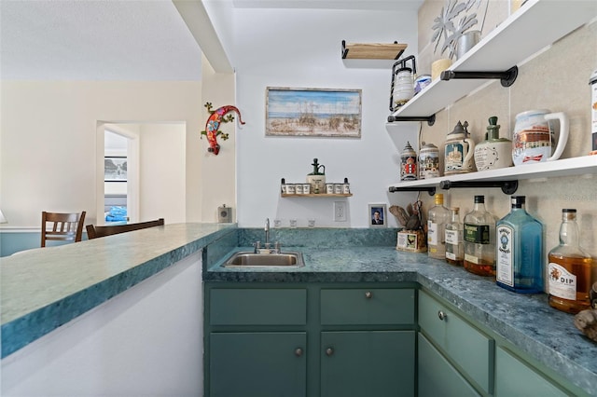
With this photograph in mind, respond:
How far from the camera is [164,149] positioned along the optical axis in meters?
4.33

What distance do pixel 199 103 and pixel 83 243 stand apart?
2.74 m

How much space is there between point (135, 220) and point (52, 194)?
3.74ft

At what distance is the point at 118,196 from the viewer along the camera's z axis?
4879mm

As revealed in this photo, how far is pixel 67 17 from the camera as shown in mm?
2113

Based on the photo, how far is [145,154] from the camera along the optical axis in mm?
4324

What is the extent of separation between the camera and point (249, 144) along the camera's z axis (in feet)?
6.74

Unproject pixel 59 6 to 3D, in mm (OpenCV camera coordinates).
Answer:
(-1728, -1384, 1997)

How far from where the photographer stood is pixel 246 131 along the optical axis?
205 centimetres

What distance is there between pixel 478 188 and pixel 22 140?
14.9 feet

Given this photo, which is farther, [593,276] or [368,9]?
[368,9]

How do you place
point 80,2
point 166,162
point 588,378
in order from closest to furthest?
point 588,378 < point 80,2 < point 166,162

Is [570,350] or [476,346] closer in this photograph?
[570,350]

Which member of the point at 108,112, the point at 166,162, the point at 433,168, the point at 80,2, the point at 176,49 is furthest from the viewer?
the point at 166,162

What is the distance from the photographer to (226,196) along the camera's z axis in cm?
200

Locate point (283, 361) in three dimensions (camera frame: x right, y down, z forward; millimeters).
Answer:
(-76, 800, 1358)

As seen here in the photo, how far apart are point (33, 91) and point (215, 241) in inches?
136

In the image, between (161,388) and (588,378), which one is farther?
(161,388)

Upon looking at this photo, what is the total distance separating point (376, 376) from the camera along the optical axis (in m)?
1.37

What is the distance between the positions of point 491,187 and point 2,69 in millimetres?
4658

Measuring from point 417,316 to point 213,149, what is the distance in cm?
164

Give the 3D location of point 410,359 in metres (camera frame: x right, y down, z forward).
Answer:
(0.55, 0.79, 1.36)

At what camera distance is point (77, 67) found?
9.66 ft
